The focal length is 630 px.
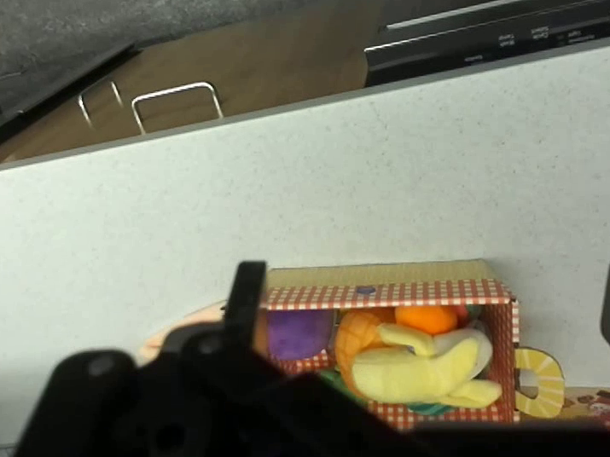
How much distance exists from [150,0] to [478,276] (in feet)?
3.756

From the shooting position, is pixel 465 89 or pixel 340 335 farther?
pixel 340 335

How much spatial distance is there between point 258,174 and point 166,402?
0.535 meters

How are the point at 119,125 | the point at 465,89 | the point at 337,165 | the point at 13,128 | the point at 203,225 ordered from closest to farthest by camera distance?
the point at 465,89 → the point at 337,165 → the point at 203,225 → the point at 119,125 → the point at 13,128

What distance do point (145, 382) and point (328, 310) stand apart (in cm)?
55.2

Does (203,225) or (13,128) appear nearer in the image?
(203,225)

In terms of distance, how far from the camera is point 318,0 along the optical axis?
4.554 feet

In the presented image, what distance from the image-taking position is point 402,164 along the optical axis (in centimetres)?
61.3

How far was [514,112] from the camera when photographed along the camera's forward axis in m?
0.564

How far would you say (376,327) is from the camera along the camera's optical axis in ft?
1.993

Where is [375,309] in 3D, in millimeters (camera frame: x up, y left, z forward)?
(-82, -71, 633)

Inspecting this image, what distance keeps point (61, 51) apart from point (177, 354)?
1.617 m

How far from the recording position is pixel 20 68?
1.593 meters

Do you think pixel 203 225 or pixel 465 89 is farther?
pixel 203 225

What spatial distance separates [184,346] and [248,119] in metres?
0.515

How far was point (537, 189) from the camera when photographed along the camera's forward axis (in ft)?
1.970

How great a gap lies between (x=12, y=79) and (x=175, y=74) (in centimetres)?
49.5

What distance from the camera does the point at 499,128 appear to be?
575mm

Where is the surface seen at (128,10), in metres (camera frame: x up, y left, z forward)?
(0.519, 0.420, 1.472)

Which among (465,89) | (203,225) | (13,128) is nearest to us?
(465,89)

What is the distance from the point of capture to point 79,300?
762 mm

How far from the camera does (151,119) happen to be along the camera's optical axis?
0.758 metres

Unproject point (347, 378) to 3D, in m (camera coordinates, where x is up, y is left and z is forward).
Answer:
(-0.147, -0.042, 0.620)
